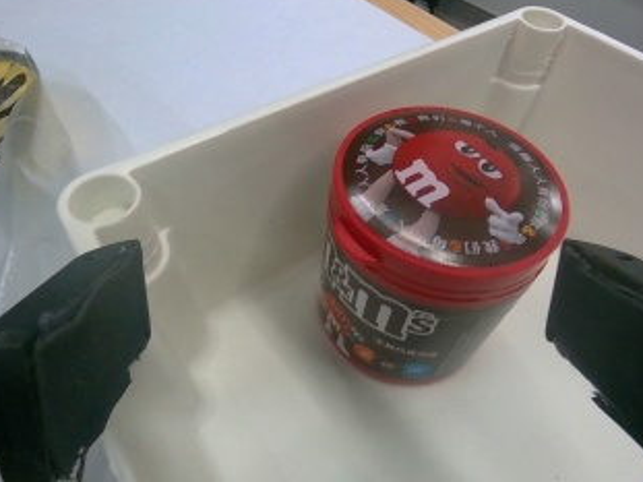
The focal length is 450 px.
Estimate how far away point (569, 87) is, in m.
0.181
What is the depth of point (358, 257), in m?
0.115
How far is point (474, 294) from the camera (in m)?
0.111
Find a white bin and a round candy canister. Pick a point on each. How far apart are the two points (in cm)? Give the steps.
White bin: pixel (247, 406), depth: about 15.5 cm
Round candy canister: pixel (447, 205), depth: about 11.4 cm
Gap across the image: about 8.8 cm
Depth gap = 15.5 - 11.4 = 4.1 cm
Distance = sqrt(gap across the image^2 + depth gap^2) = sqrt(8.8^2 + 4.1^2) = 9.7 cm
